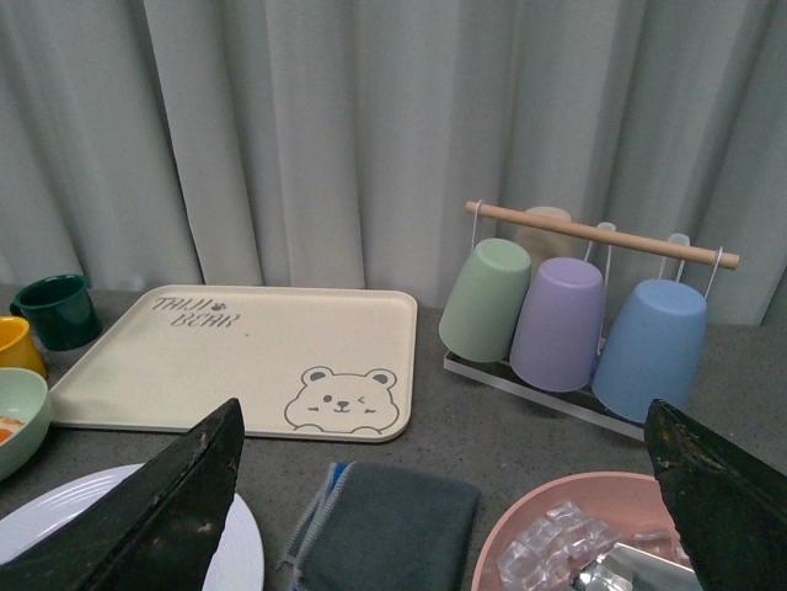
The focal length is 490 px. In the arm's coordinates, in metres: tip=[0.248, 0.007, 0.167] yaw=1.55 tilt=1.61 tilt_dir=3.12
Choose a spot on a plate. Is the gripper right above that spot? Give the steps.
Plate: pixel (236, 569)
Going straight down, the gripper lands: below the image
Gap right in the image ≈ -0.128 m
Gap up in the image ≈ 0.139 m
Image right, in the arm's axes = (cos(yaw), sin(yaw)) = (cos(1.55), sin(1.55)) = (0.021, 1.000)
Image up, in the arm's axes = (-sin(yaw), cos(yaw)) = (-1.000, 0.021)
Move = gap right × image right + gap up × image up = -0.128 × (0.021, 1.000) + 0.139 × (-1.000, 0.021) = (-0.142, -0.125) m
Goal = tip + move = (0.248, 0.007) + (-0.142, -0.125) = (0.106, -0.118) m
Distance to move = √((-0.142)² + (-0.125)²) = 0.189 m
Lined up (within 0.02 m)? 0.189 ≥ 0.02, so no
